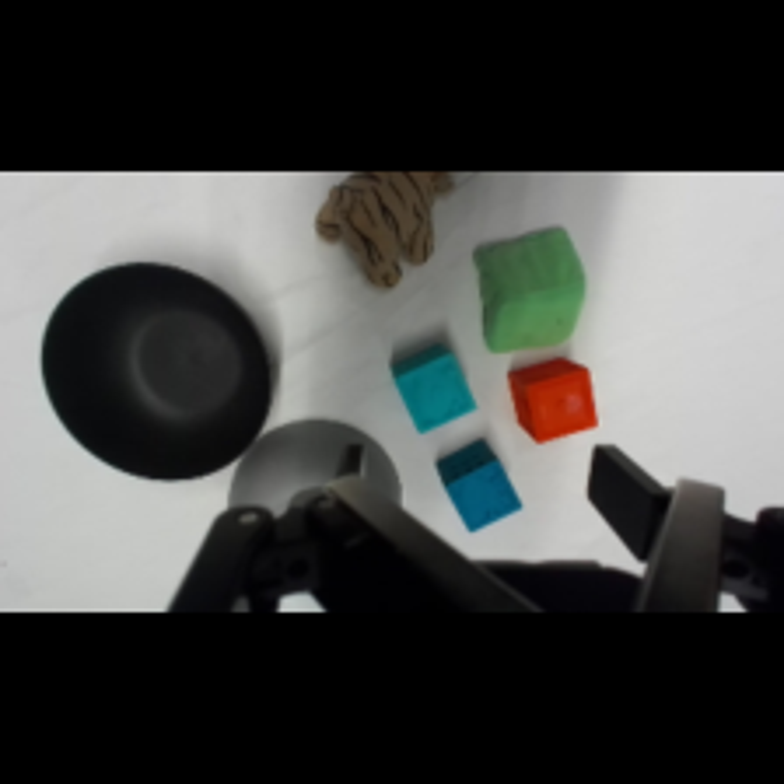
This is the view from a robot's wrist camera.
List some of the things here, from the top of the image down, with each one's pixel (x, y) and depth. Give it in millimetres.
brown striped tiger toy: [383, 218], 346 mm
green block: [533, 288], 351 mm
black bowl: [152, 369], 391 mm
blue cube: [432, 386], 366 mm
red cube: [554, 400], 374 mm
blue cube: [477, 484], 390 mm

